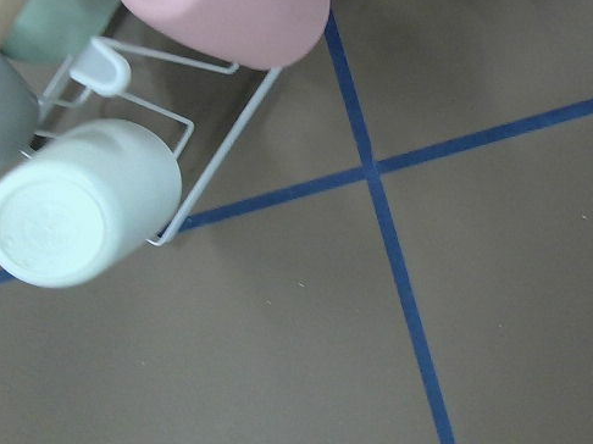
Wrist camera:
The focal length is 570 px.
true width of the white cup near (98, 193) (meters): 0.06
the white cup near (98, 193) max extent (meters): 0.10
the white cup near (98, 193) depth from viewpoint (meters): 0.24
